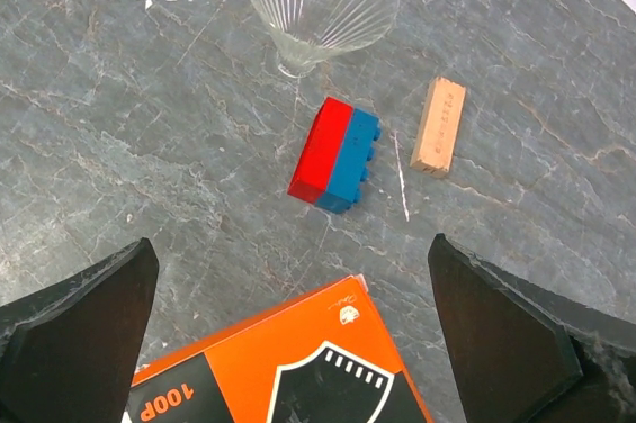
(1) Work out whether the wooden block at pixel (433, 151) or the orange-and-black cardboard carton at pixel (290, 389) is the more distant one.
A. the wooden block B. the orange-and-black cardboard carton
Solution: A
